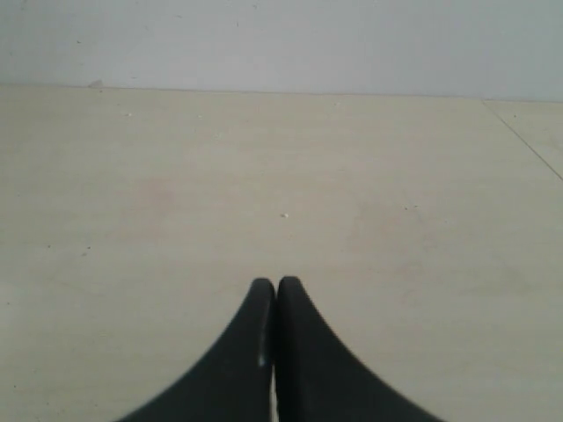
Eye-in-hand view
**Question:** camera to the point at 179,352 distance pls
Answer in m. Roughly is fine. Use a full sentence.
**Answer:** From the lens, the point at 179,352 is about 0.30 m away.

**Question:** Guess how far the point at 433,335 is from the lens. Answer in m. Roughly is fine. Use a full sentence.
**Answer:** The range from the camera to the point at 433,335 is 0.32 m.

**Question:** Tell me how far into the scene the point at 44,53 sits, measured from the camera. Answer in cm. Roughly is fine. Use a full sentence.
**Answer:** Relative to the camera, the point at 44,53 sits at a depth of 63 cm.

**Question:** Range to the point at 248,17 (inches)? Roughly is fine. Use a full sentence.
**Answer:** The z-distance from the camera to the point at 248,17 is 24 in.

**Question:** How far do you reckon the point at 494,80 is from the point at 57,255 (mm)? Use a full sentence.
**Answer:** The distance separating the point at 494,80 and the point at 57,255 is roughly 643 mm.

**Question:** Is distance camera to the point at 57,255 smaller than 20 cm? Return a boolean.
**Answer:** False

